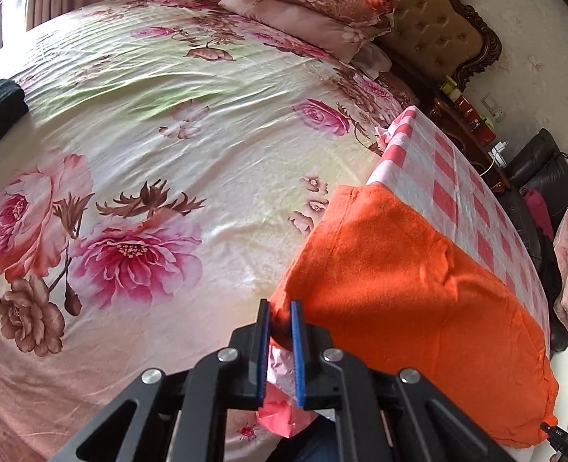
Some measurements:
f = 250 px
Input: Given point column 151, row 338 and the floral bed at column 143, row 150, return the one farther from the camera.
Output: floral bed at column 143, row 150
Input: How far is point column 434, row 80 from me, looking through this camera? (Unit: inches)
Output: 37.3
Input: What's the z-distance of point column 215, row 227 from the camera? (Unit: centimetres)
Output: 27.8
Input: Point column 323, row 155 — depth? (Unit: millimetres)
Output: 411
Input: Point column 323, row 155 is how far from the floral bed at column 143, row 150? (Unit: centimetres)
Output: 28.7
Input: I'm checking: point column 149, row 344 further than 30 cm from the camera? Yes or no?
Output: No
